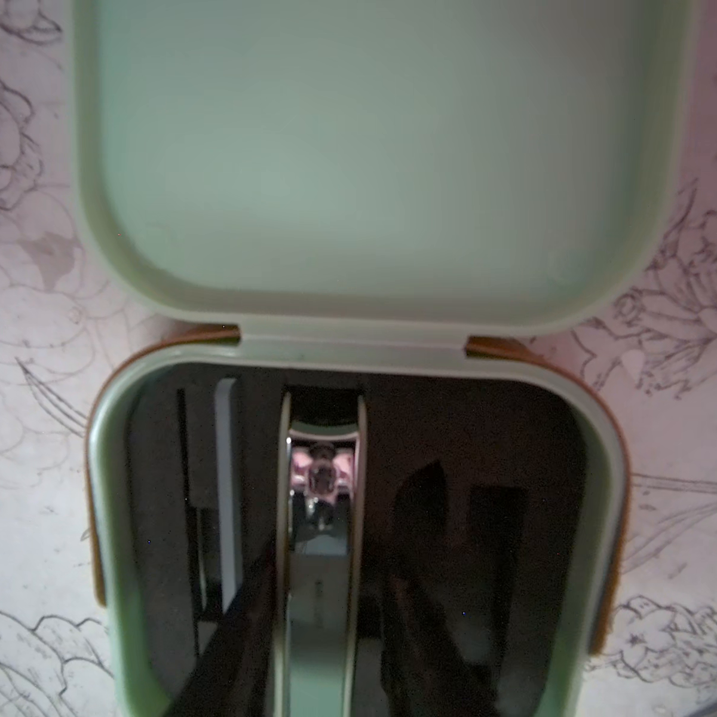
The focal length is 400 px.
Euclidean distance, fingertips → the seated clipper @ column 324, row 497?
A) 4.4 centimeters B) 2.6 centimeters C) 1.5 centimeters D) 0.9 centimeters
B
